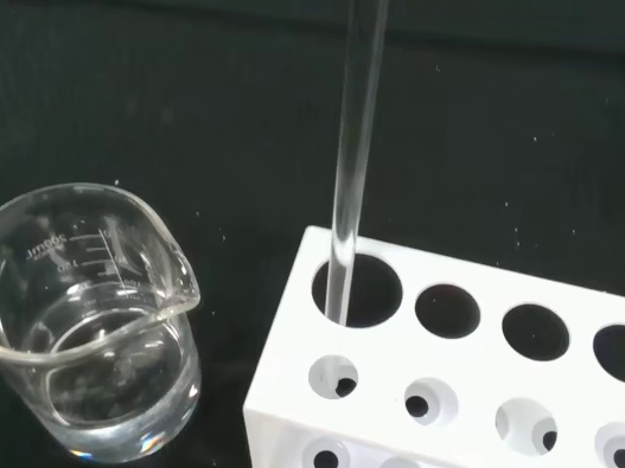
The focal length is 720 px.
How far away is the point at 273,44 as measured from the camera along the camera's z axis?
0.444m

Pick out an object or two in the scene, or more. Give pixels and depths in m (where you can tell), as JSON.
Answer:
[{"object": "white test tube rack", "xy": [486, 401], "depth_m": 0.219}, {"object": "small glass beaker", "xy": [77, 324]}, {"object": "clear glass rod", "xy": [356, 140]}]

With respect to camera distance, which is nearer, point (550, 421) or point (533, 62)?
point (550, 421)

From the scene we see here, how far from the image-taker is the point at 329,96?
419 mm

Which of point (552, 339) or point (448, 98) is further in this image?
point (448, 98)

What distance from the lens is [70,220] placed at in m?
0.257

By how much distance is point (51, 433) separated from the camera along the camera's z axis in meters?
0.280

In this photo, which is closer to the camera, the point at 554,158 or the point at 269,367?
the point at 269,367

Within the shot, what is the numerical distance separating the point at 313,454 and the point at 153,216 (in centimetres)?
12.1

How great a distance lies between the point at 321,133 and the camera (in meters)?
0.402

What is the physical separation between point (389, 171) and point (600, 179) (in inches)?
4.46

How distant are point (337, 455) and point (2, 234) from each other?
15.3 cm

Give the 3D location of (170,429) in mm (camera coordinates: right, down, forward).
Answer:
(-56, 78, 292)

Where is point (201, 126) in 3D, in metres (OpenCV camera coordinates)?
(-0.062, -0.060, 0.403)

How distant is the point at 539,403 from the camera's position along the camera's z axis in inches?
8.64

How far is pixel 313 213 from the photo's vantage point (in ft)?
1.212

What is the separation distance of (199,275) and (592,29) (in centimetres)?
29.9

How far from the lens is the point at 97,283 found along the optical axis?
29.0cm
